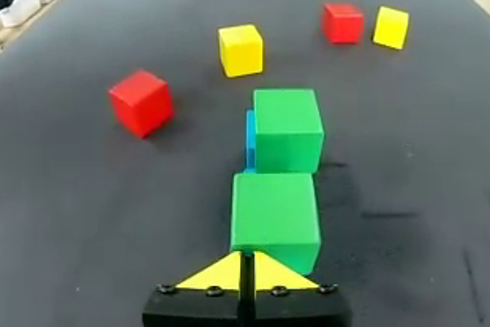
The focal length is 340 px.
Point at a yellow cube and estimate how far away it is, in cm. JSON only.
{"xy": [241, 43], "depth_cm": 25.5}
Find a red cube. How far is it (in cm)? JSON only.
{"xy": [143, 101], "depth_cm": 20.7}
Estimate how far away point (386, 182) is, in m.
0.193
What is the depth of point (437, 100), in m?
0.251
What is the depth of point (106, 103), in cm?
24.8
